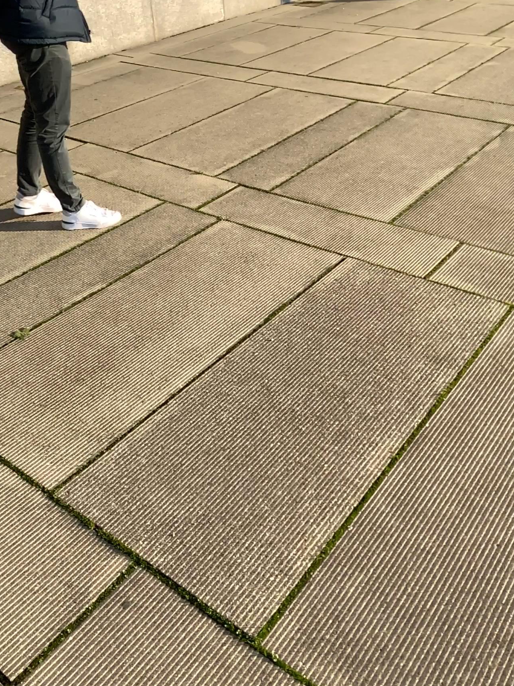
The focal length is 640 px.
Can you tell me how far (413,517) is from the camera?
1.73m

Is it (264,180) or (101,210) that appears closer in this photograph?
(101,210)

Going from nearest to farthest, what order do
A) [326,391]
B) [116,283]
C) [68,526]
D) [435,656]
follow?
[435,656] → [68,526] → [326,391] → [116,283]

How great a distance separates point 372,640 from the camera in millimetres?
1459

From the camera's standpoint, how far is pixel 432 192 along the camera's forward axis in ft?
11.2

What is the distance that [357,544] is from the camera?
1.67 meters

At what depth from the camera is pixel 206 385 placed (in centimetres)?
220

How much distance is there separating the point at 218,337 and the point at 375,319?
0.62 m

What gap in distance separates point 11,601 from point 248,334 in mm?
1245

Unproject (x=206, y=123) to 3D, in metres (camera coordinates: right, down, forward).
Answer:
(-0.36, -1.58, 4.55)

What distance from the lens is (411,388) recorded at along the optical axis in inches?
84.7

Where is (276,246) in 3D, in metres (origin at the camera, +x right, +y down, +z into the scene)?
(0.09, -0.46, 3.01)

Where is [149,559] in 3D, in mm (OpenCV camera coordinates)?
(-274, 552, 1622)

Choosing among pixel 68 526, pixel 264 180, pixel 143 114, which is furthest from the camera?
pixel 143 114

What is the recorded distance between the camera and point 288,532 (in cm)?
170

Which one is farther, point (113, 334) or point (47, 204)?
point (47, 204)

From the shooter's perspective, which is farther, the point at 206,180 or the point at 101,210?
the point at 206,180

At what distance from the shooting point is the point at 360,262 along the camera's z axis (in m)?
2.86

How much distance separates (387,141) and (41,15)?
2.32m

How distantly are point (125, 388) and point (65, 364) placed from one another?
288 millimetres

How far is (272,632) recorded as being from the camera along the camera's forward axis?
1.48 m

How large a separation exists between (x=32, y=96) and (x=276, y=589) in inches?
90.6

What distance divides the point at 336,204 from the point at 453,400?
156 cm
